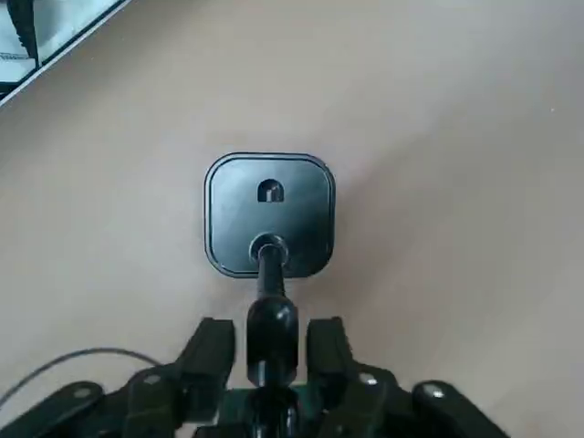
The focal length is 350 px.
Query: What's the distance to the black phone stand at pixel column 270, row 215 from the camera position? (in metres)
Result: 0.340
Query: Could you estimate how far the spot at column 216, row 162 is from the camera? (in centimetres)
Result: 33.2
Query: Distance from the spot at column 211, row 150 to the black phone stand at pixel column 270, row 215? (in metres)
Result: 0.088
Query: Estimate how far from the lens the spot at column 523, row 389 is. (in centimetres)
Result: 39.3
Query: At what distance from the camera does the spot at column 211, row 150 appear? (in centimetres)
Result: 34.8
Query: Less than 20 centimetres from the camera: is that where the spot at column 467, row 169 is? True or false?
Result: false
